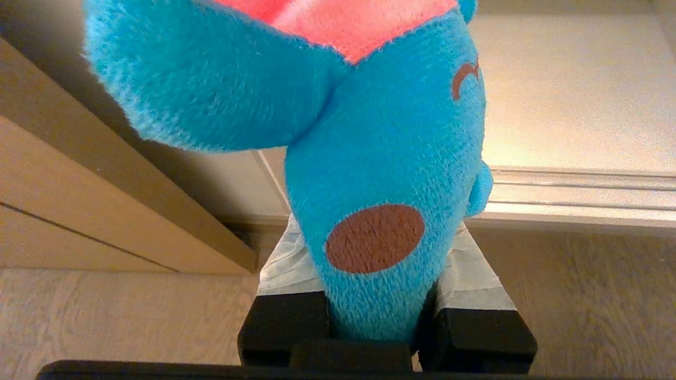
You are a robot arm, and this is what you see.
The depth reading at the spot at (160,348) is 669 millimetres.
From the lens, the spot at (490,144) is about 715 millimetres away.
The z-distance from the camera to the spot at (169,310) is 697 millimetres.
